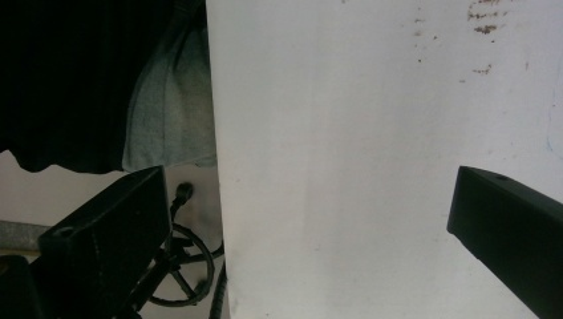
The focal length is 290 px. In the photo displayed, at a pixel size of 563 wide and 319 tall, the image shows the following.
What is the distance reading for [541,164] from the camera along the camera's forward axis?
25.9 centimetres

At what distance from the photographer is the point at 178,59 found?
37.0 centimetres

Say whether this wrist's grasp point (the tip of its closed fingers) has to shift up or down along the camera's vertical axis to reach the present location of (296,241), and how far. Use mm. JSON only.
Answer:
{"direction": "down", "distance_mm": 78}

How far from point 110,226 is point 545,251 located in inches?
3.96

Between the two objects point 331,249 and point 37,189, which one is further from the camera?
point 37,189

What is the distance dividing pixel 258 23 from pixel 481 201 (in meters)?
0.230

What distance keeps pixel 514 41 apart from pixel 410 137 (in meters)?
0.111

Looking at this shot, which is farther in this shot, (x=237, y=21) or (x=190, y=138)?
(x=190, y=138)

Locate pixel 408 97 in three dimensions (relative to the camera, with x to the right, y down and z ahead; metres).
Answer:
(0.114, -0.055, 0.257)

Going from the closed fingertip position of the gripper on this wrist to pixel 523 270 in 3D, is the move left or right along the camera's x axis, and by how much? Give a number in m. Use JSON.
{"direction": "right", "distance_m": 0.051}

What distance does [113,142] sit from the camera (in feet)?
1.218

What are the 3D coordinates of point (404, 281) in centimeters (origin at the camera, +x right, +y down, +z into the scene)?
(12.8, 12.7, 29.9)

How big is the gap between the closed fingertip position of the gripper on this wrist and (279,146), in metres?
0.166

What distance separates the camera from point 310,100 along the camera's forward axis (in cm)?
26.5

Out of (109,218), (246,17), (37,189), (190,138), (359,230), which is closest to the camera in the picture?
(109,218)

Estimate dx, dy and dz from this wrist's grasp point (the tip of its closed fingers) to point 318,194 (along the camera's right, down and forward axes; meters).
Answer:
(0.028, 0.029, 0.173)

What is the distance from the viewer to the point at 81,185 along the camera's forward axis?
1070 mm

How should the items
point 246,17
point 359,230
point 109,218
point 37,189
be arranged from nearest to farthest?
point 109,218, point 246,17, point 359,230, point 37,189

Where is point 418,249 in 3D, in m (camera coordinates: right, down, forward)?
(0.139, 0.091, 0.289)

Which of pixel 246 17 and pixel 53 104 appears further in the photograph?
pixel 53 104

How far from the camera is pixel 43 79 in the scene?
11.52 inches

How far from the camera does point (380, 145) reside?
0.269 m

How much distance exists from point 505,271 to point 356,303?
0.266m

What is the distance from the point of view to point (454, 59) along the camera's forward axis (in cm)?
24.6

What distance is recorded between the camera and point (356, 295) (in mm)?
307

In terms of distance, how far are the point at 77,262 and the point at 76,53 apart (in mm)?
321

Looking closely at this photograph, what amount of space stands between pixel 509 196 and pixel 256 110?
0.725 ft
